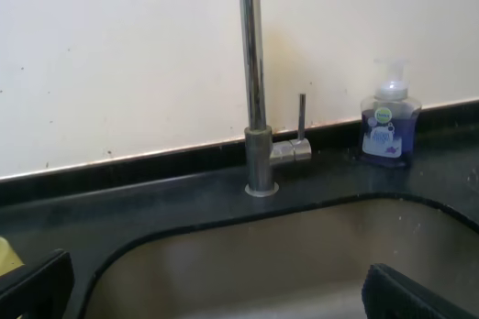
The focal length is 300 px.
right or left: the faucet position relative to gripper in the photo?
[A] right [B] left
A
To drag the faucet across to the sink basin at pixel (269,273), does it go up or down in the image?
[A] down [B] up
A
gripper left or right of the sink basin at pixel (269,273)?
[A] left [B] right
A
